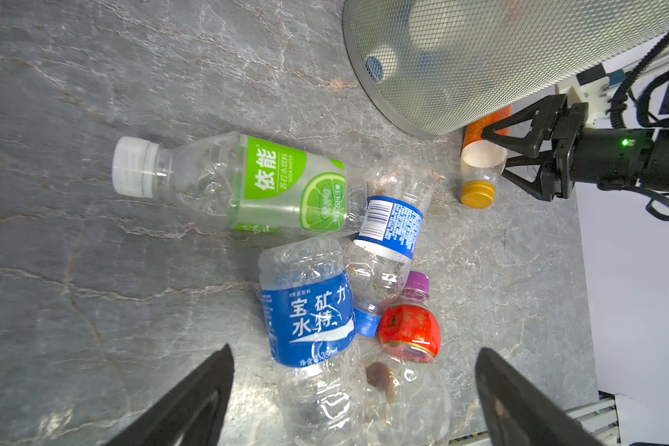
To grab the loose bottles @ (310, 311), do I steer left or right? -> left
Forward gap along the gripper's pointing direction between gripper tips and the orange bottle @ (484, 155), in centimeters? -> 28.2
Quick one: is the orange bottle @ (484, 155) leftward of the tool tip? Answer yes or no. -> no
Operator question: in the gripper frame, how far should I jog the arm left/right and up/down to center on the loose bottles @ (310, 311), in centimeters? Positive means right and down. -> [-2.2, 3.3]
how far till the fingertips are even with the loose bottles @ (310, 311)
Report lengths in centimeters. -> 6.0
